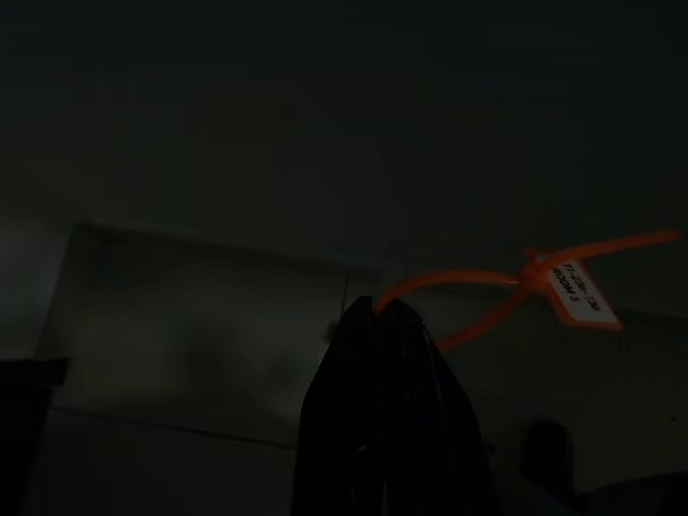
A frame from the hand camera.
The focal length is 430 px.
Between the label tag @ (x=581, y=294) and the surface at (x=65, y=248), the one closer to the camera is the label tag @ (x=581, y=294).
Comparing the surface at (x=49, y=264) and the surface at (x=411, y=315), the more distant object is the surface at (x=49, y=264).
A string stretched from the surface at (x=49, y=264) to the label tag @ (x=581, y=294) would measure 68.3cm.
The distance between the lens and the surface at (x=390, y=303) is 10.2cm.
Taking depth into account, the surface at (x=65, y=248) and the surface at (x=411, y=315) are 65.9cm apart.
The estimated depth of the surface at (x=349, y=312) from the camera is 10.1cm.
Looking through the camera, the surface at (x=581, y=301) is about 10.5cm away.
